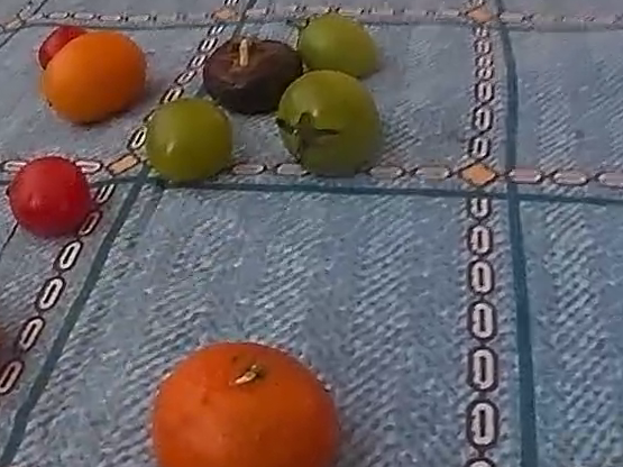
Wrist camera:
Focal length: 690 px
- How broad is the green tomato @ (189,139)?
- 2.9 cm
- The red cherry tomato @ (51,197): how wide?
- 2.7 cm
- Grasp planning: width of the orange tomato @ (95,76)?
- 4.2 cm
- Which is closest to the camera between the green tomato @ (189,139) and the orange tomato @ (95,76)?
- the green tomato
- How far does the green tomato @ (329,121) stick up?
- 2.7 cm
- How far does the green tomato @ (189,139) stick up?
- 2.3 cm
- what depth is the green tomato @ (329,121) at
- 20.8 cm
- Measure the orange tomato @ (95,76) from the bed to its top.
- 2.9 cm
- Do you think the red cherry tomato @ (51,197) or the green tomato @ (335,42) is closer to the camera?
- the red cherry tomato
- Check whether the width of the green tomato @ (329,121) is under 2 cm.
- no
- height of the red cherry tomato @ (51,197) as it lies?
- 2.0 cm
